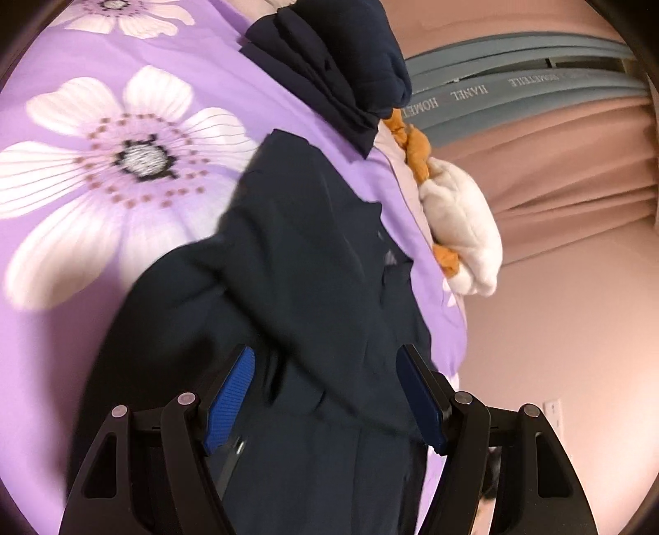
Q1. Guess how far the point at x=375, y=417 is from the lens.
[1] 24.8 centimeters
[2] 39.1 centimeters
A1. [1]

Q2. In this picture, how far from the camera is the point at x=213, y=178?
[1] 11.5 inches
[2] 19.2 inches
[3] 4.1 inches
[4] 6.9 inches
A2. [4]

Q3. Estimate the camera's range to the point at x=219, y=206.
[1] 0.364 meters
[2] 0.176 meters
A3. [2]

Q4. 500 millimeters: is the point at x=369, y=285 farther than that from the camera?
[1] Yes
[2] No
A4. [2]

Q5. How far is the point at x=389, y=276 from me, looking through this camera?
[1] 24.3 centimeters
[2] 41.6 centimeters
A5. [2]

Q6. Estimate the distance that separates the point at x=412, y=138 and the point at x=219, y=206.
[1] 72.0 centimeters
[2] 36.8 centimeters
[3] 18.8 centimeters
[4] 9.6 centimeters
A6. [1]

